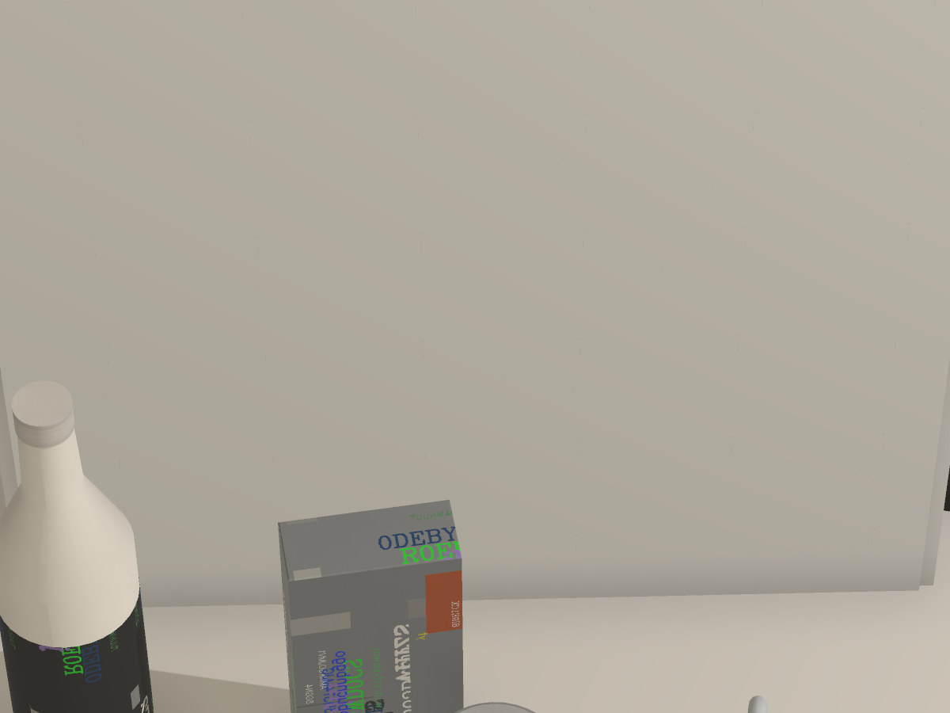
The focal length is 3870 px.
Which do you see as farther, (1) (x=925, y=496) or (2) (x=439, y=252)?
(1) (x=925, y=496)

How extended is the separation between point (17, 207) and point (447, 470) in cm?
30.7

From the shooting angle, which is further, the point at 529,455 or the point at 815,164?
the point at 529,455

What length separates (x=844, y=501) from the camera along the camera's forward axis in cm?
216.3

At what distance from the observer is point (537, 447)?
2.12 m

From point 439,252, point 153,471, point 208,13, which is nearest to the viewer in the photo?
point 208,13

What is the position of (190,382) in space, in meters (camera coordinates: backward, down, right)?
(-2.074, 0.014, -0.152)

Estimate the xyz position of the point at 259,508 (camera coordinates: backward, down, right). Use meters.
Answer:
(-2.156, 0.084, -0.120)

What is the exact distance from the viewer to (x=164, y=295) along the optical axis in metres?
2.02

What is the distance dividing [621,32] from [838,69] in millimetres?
111

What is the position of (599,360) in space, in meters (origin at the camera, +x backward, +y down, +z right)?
(-2.069, 0.002, 0.067)

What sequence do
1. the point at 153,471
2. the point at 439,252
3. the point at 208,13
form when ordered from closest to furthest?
the point at 208,13 < the point at 439,252 < the point at 153,471

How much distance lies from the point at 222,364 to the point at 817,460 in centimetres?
33.5

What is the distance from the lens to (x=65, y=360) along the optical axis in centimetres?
205.8

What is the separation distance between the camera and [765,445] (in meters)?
2.12

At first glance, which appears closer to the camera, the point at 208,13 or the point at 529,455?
the point at 208,13

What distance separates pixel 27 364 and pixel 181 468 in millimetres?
118

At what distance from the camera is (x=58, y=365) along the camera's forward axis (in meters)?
2.06

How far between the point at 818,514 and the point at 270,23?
0.48 meters

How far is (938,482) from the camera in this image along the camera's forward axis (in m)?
2.16

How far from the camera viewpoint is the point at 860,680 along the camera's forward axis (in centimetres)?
218.4

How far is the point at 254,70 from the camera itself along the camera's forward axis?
1900 millimetres

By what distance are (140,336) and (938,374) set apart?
42.8 cm
